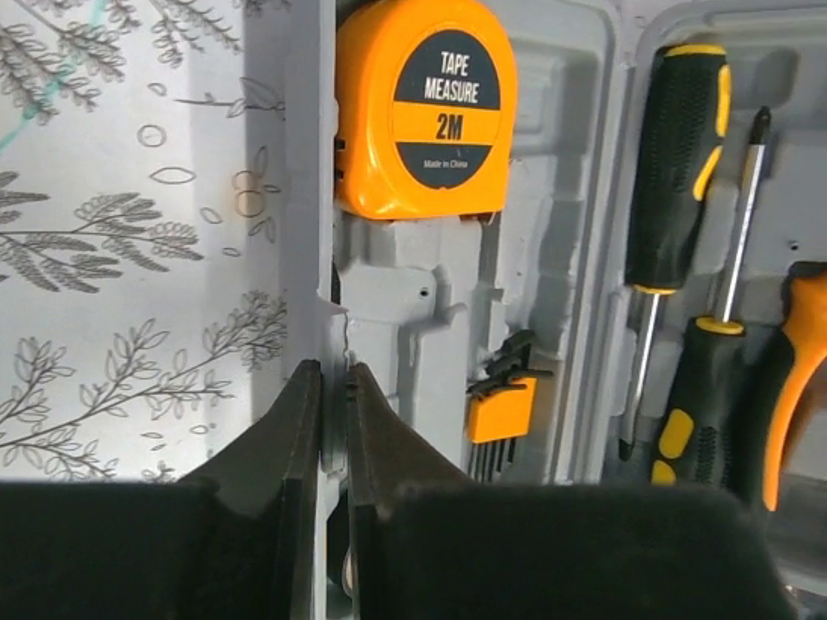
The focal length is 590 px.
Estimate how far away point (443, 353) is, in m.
0.192
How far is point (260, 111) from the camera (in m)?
0.162
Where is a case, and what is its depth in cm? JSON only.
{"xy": [431, 294], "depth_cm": 19.1}
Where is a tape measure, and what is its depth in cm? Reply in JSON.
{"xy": [425, 58], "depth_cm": 14.4}
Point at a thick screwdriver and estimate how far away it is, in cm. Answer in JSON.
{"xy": [687, 103], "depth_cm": 19.1}
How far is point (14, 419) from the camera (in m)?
0.150
